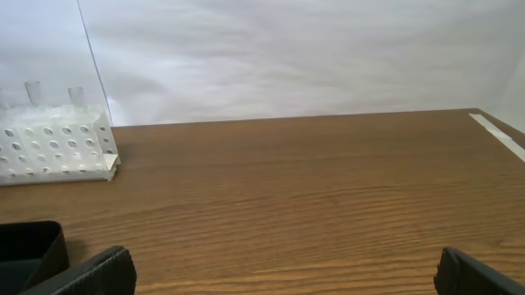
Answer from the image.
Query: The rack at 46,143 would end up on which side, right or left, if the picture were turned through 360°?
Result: left
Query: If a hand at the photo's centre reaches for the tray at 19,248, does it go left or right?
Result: left
